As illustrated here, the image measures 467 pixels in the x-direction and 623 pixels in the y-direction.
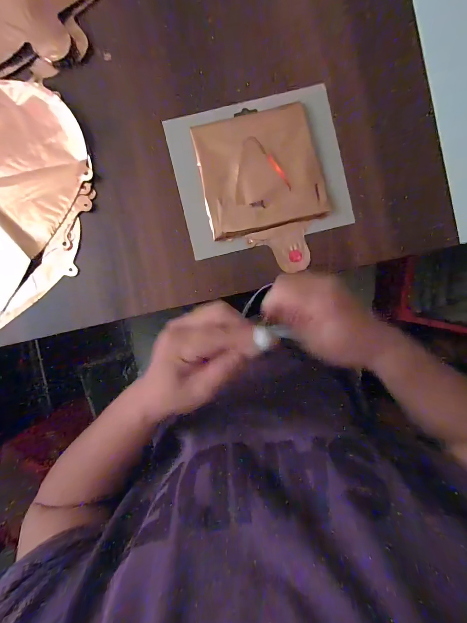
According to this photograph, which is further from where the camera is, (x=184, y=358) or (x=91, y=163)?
(x=91, y=163)

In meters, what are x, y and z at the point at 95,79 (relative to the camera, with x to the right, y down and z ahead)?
(-0.156, -0.261, 0.304)

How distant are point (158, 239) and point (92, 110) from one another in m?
0.158

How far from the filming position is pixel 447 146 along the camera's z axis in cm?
37.2

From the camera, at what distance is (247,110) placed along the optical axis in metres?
0.313

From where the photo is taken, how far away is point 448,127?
1.197 ft

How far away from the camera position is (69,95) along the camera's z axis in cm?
30.2

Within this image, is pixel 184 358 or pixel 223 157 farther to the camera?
pixel 223 157

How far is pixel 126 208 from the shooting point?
315mm

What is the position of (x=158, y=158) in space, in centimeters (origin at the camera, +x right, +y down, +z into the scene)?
(-8.7, -17.8, 31.5)

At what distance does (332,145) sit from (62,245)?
13.06 inches

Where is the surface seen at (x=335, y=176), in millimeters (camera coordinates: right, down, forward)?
(118, -156, 313)

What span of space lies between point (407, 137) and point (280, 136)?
15.4 cm

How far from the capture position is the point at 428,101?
0.313 m

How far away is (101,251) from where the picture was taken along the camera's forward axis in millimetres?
318

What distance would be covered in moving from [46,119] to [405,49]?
0.419 meters

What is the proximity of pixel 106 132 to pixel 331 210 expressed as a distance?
270mm

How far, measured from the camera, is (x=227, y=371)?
0.210 metres

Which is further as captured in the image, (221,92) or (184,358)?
(221,92)

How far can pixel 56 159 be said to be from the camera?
1.018 ft

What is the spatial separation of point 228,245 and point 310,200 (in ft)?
0.349
